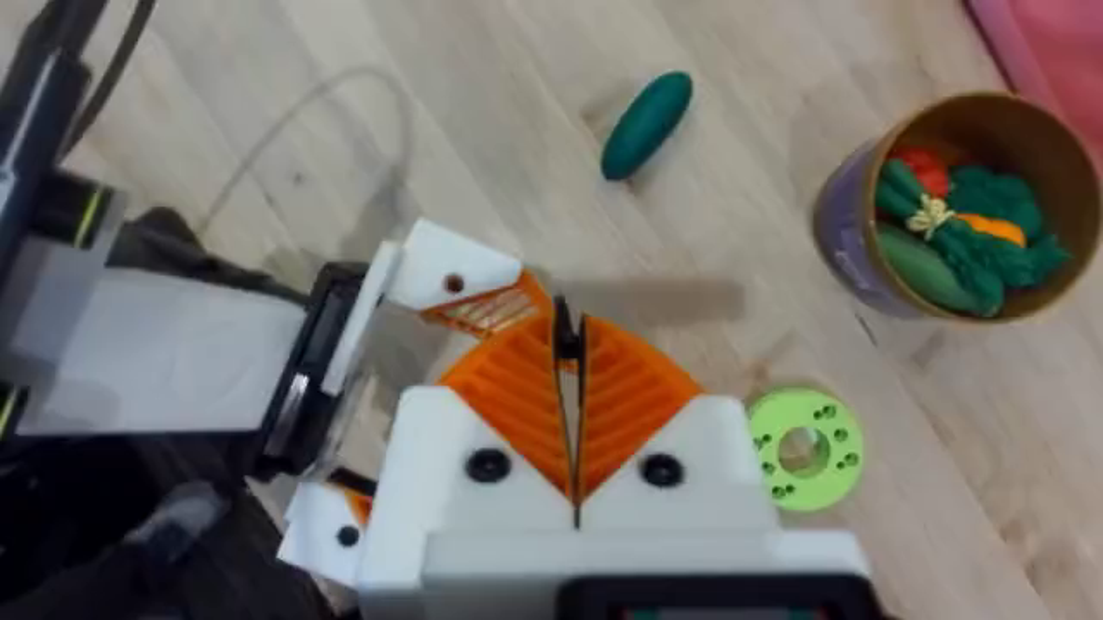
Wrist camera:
Edge to edge, the vegetable spans 3.4 cm.
Measured from the camera, the vegetable is 43.6 cm away.
The longest measurement of the vegetable is around 9.2 cm.
The distance from the camera to the bucket is 40.6 cm.
